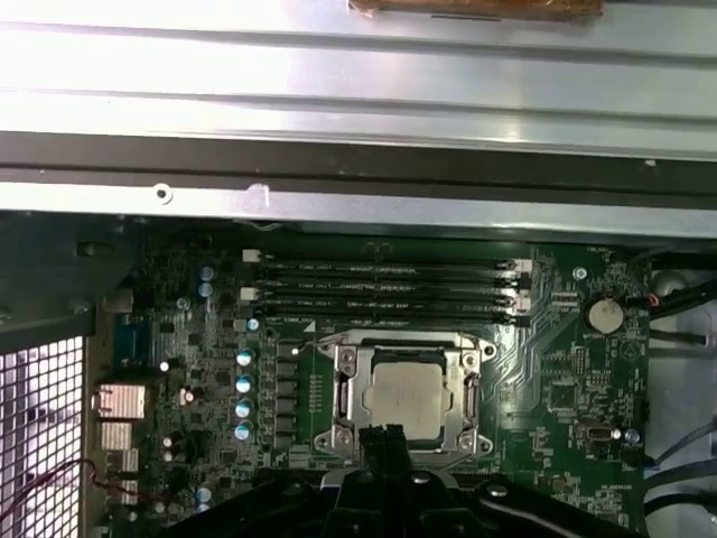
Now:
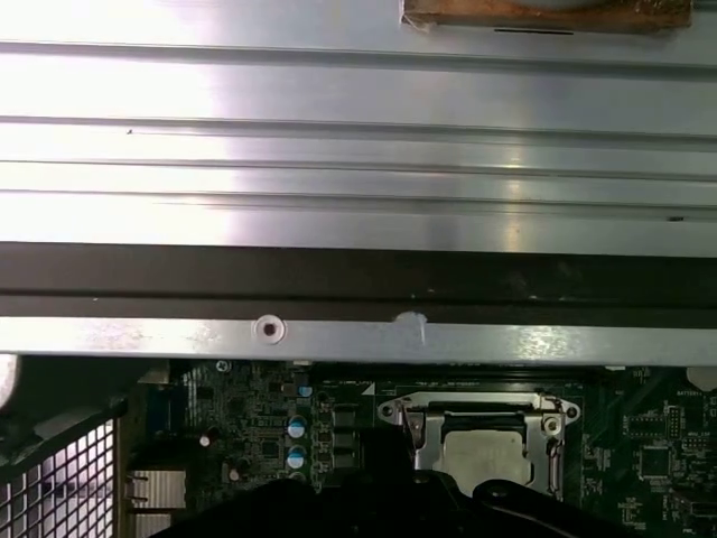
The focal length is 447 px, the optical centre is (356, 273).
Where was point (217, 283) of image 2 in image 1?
[125, 160]
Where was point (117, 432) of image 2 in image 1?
[85, 348]
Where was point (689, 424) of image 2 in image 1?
[593, 363]
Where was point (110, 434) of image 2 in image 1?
[79, 349]
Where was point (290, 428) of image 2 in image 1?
[239, 357]
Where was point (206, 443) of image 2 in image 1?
[166, 368]
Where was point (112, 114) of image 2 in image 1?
[92, 86]
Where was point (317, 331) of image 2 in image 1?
[193, 195]
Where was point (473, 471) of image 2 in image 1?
[397, 398]
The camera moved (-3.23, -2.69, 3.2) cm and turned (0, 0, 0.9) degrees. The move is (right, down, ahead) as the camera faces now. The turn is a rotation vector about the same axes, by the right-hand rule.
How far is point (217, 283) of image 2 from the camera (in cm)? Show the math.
Match in image 1: (125, 160)
Lens distortion: small
With the camera's turn undone = (125, 160) rotated by (0, 0, -0.9) degrees = (123, 164)
Disparity in y = 164 - 283 = -119 px
Pixels from centre = 164 - 273 = -109 px
Depth = (focal length · move down - pixels from centre · move ahead) / disparity = (447 · (-2.69) - (-109) · 3.2) / (-119) = (-1202.43 - (-348.8)) / (-119) = -853.63 / (-119) = 7.2 cm
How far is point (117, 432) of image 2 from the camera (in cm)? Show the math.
Match in image 1: (85, 348)
Lens distortion: small
With the camera's turn undone = (85, 348) rotated by (0, 0, -0.9) degrees = (86, 352)
Disparity in y = 352 - 432 = -80 px
Pixels from centre = 352 - 273 = 79 px
Depth = (focal length · move down - pixels from centre · move ahead) / disparity = (447 · (-2.69) - 79 · 3.2) / (-80) = (-1202.43 - 252.8) / (-80) = -1455.23 / (-80) = 18.2 cm
